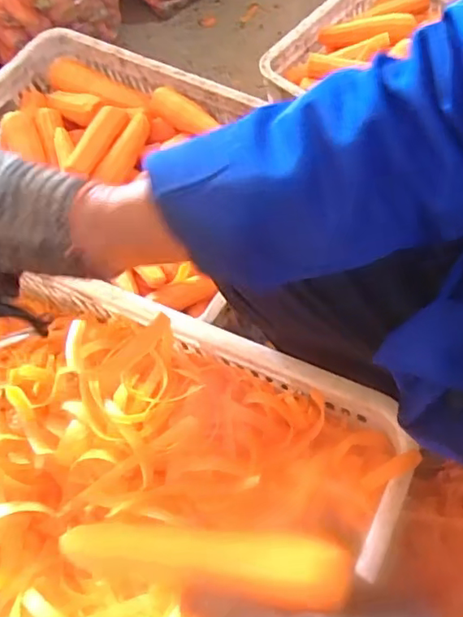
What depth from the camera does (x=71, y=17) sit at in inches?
47.49

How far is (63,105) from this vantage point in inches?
35.98

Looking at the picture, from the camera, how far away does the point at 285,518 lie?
21.50 inches

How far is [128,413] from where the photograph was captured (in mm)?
597

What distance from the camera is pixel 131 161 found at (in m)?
0.852

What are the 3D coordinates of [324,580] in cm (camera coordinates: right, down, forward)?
(5.2, 14.5, 29.6)

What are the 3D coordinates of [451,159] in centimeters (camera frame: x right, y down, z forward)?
(12.7, -8.5, 30.1)

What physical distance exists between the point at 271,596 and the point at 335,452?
0.279 meters

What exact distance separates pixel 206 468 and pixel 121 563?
0.812ft

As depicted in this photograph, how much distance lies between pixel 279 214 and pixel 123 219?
0.094 meters

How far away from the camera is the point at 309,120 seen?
33.2 centimetres

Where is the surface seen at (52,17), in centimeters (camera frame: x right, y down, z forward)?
(-34.1, -58.0, 118.0)

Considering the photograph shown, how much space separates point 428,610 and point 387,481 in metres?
0.293

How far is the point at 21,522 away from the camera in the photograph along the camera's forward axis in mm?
651

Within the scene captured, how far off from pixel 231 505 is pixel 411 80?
0.436 metres

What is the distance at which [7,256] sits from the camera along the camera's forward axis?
1.150 feet

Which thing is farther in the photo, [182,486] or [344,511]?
[182,486]

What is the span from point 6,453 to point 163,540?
0.376 meters

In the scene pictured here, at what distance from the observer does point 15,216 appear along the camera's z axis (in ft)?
1.111

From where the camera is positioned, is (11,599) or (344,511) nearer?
(344,511)
